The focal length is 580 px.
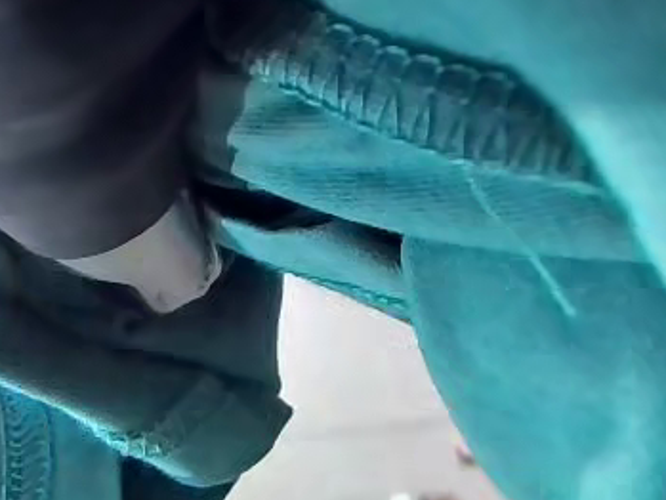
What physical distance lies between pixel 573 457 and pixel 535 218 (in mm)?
31

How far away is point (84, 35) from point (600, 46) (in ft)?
0.133

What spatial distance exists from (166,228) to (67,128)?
0.023m

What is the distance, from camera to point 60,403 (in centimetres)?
9.4

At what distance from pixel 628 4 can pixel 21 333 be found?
0.089 metres

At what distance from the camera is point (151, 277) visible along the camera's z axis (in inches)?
3.04

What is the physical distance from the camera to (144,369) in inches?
3.97

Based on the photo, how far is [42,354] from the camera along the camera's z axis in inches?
3.55

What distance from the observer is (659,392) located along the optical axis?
6.3cm

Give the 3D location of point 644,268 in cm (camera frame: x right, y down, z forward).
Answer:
(2.9, 0.2, 6.0)

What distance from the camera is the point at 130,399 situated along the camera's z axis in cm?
10.0

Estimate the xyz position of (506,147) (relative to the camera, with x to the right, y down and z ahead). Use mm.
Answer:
(15, -9, 51)

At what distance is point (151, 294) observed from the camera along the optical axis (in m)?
0.081

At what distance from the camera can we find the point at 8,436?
0.377ft

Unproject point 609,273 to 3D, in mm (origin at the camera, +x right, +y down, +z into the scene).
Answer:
(27, 2, 62)

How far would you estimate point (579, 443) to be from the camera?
7.1cm
